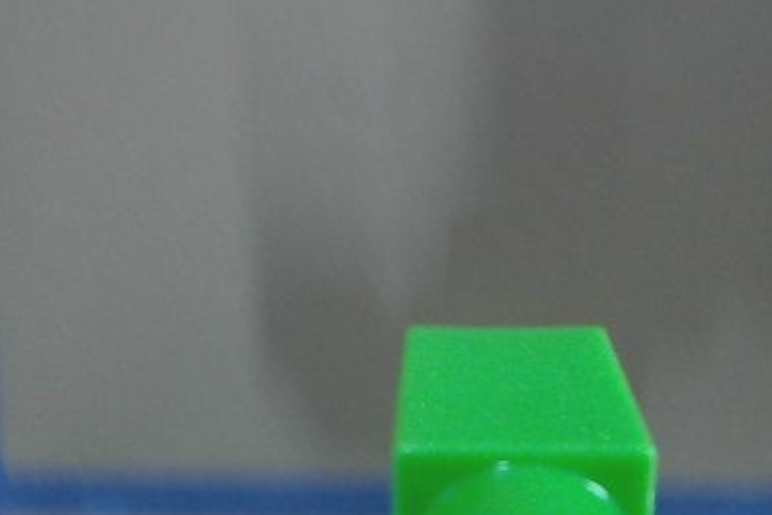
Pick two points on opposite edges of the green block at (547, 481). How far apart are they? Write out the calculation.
Actual size ≈ 3.7 cm
Edges: (393, 481), (655, 481)
Apparent size = 655 - 393 = 262 px
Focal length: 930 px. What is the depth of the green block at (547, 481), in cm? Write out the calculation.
Depth = focal length · actual size / apparent size = 930 · 3.7 / 262 = 13.1 cm
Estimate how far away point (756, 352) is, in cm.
19.6
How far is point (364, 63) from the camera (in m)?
0.196
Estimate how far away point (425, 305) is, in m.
0.201
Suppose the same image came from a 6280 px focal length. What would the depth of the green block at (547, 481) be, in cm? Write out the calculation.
Depth = focal length · actual size / apparent size = 6280 · 3.7 / 262 = 88.7 cm
